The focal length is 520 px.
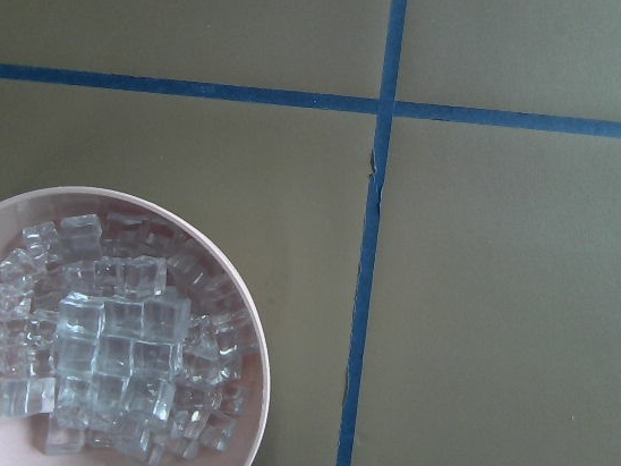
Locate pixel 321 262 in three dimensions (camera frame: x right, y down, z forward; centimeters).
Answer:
(0.7, 2.0, 36.2)

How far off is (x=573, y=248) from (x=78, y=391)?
0.331 m

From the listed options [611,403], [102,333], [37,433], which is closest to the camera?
[102,333]

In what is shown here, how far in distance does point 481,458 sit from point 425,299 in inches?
4.66

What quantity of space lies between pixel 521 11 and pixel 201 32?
0.212 meters

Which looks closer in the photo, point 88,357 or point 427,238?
point 88,357

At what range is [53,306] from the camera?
32.7 centimetres

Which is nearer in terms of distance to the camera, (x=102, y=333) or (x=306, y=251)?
(x=102, y=333)

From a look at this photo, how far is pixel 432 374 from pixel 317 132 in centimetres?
18.5

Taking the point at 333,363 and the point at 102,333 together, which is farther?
the point at 333,363

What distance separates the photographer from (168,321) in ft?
1.009

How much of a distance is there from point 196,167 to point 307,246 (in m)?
0.094

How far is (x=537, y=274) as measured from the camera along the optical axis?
35.5 cm

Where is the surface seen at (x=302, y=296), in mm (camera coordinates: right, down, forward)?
(-6, 44, 365)

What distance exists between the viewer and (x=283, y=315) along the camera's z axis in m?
0.366

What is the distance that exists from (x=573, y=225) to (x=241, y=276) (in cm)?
22.7

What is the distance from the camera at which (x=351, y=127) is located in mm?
354

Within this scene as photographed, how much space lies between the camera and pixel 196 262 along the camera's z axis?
1.039 feet

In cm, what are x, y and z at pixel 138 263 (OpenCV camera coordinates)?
(-10.4, 1.8, 31.6)

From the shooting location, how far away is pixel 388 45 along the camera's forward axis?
0.348m

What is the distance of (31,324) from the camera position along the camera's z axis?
1.074ft

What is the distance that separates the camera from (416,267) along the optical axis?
359mm

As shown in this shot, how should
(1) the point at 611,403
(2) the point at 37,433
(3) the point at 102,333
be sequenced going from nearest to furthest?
(3) the point at 102,333
(2) the point at 37,433
(1) the point at 611,403
